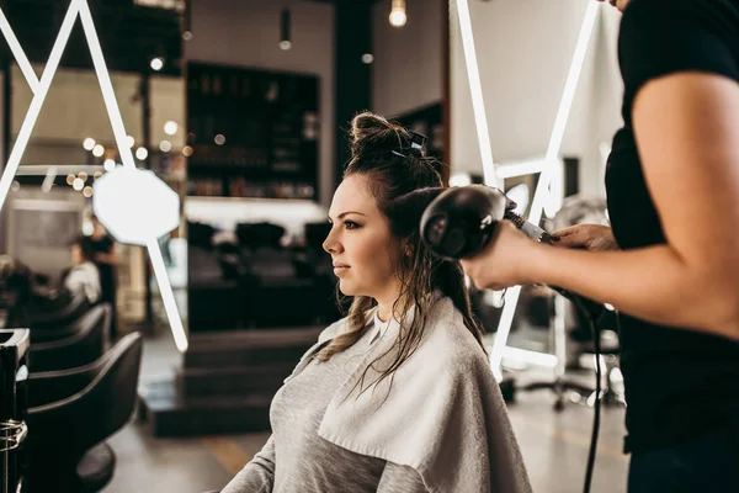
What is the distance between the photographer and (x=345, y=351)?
1.49 meters

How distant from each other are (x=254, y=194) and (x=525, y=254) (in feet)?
23.5

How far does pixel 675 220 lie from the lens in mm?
633

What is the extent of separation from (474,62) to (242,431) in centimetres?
315

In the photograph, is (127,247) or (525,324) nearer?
(525,324)

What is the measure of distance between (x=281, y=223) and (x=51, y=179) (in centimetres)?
568

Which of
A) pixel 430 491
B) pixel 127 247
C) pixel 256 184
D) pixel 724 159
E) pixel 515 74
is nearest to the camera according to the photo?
pixel 724 159

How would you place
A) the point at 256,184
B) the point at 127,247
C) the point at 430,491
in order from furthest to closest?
the point at 127,247 → the point at 256,184 → the point at 430,491

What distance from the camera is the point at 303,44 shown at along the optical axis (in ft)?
25.4

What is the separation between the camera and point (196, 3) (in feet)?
23.1

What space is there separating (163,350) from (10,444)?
21.0 feet

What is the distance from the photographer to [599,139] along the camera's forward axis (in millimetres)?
5031

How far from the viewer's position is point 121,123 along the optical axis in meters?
2.06

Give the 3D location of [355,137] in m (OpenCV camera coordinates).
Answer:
(-0.03, -0.26, 1.50)

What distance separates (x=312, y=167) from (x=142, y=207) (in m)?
2.47

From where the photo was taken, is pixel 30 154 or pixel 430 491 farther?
pixel 30 154

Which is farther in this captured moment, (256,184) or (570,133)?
(256,184)

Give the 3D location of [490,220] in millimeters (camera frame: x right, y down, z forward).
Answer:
(144, -31, 757)

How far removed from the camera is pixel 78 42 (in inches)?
327

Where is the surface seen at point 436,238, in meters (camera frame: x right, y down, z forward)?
(0.08, -0.01, 0.73)

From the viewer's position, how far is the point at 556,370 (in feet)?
19.2

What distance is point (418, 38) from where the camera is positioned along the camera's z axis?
7262 mm

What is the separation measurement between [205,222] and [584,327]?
415 centimetres
